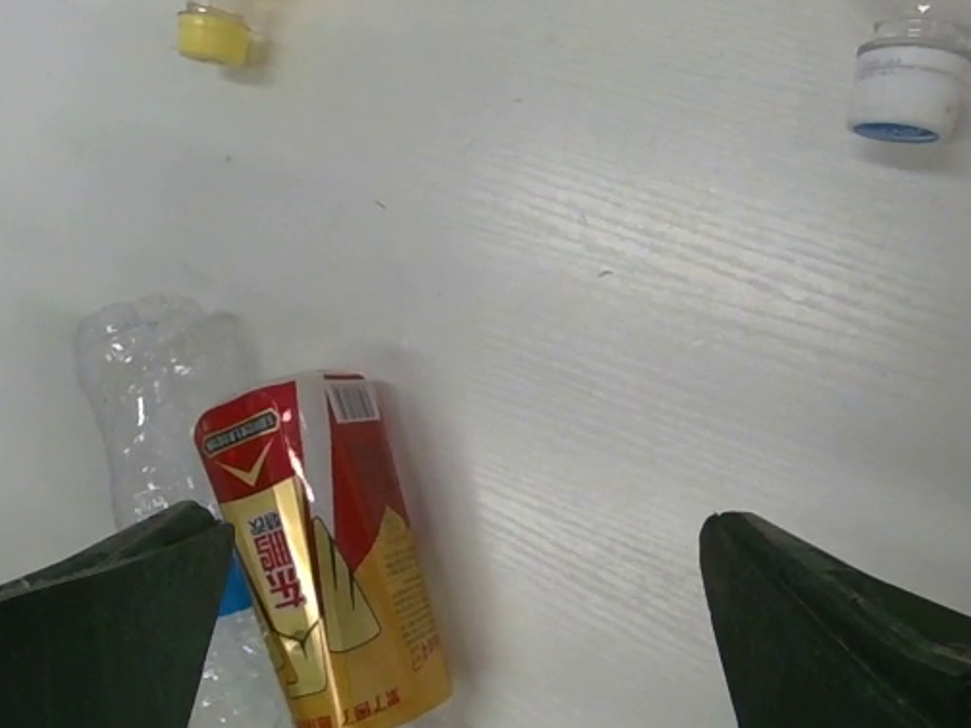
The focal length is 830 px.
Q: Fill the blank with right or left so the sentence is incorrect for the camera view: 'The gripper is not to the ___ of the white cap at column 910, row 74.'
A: Left
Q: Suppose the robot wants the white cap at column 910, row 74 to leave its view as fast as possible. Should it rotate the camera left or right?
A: Left
